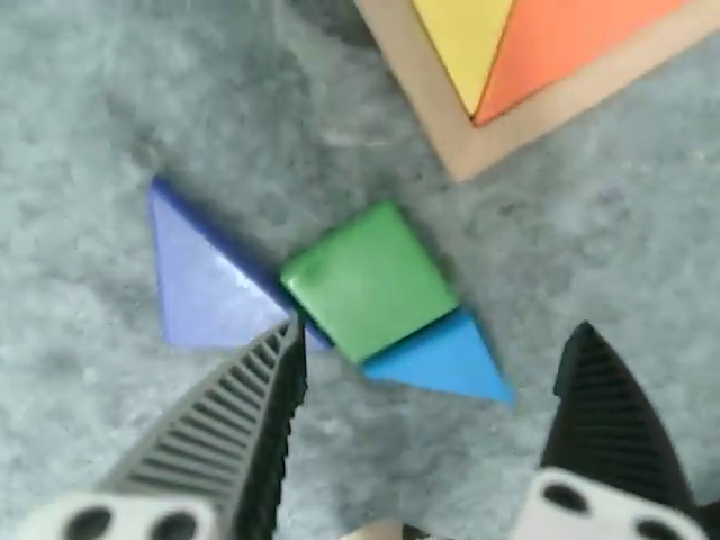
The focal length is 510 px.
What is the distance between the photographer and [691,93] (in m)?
0.124

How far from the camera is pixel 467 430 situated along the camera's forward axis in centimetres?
18.6

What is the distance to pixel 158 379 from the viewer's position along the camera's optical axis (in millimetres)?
172

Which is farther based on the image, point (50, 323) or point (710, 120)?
point (50, 323)

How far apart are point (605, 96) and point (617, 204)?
0.106 ft

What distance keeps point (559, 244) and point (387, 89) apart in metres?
0.067

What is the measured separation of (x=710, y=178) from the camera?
134mm

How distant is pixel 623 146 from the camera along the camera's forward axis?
13.1 cm

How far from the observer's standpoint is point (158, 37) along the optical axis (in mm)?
119

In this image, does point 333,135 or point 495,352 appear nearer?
point 333,135

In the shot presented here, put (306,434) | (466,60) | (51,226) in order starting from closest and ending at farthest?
(466,60)
(51,226)
(306,434)

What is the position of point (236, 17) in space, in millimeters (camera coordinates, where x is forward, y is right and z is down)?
(116, -25, -56)

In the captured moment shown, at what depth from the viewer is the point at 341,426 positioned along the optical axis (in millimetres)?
187

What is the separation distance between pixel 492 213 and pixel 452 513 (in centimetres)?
13.5

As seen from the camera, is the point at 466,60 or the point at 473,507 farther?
the point at 473,507

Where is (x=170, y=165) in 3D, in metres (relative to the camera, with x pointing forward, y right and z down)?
(0.136, -0.047, -0.026)

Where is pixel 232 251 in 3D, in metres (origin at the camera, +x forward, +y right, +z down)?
(0.143, -0.032, -0.004)

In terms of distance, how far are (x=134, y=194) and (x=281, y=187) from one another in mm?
41

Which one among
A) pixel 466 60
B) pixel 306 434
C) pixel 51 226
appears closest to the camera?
pixel 466 60

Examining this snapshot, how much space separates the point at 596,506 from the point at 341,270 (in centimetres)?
8.2

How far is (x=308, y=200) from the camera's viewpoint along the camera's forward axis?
0.140 metres

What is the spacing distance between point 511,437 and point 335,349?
0.246ft

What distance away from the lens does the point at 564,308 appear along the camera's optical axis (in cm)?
15.8
